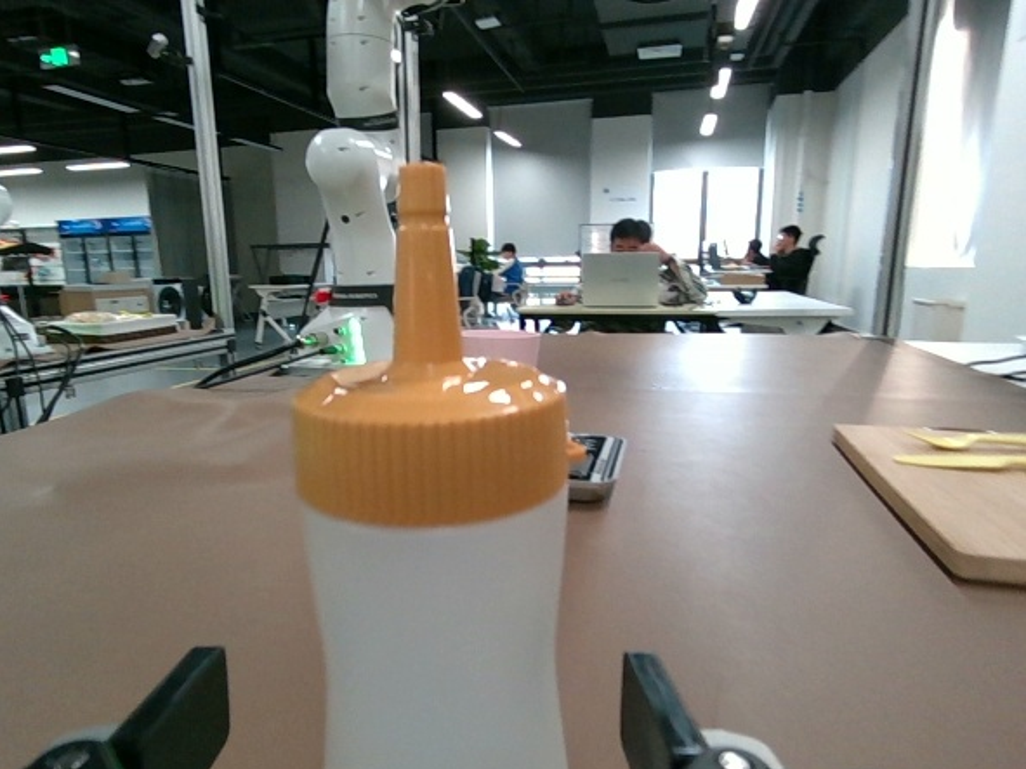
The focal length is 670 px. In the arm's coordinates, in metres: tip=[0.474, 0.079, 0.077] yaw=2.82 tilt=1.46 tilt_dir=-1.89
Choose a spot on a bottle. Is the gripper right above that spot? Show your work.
Bottle: at (433, 450)
Where the gripper would land: below the picture
Error right in the picture ≈ 0.005 m
Error up in the picture ≈ -0.035 m (measured in the arm's xy plane; from this camera angle, the point appears above the landing spot)
Picture right, in the arm's axes = (cos(yaw), sin(yaw)) = (cos(2.82), sin(2.82)) = (-0.949, 0.316)
Picture up, in the arm's axes = (-sin(yaw), cos(yaw)) = (-0.316, -0.949)
Move = error right × picture right + error up × picture up = 0.005 × (-0.949, 0.316) + (-0.035) × (-0.316, -0.949) = (0.006, 0.035) m
Target = tip + move = (0.474, 0.079) + (0.006, 0.035) = (0.480, 0.114) m
Distance to move = √(0.006² + 0.035²) = 0.036 m
Lined up (within 0.02 m)? 0.036 ≥ 0.02, so no
